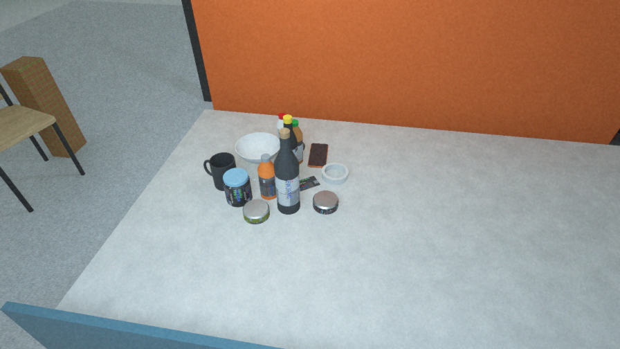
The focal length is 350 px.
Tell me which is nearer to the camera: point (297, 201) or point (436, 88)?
point (297, 201)

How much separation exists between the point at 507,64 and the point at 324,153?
0.807 meters

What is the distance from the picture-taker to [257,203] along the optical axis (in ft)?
3.664

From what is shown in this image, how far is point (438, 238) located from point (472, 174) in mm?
357

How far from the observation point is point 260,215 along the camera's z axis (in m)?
1.081

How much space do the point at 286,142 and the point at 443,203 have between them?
0.580 metres

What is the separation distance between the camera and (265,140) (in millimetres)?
1388

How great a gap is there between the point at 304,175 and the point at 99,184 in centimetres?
178.3

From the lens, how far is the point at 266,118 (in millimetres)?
1560

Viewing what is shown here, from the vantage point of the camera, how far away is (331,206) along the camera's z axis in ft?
3.638

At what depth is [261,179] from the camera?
1.120 metres

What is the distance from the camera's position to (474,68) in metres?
1.409

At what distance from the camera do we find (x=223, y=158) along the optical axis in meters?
1.220

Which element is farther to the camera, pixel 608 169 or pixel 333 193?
pixel 608 169

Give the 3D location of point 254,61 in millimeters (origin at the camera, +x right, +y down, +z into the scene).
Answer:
(-247, -503, 1543)

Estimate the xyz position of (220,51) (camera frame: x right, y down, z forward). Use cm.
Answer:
(-39.7, -54.4, 153.9)

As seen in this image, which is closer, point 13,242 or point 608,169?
point 608,169
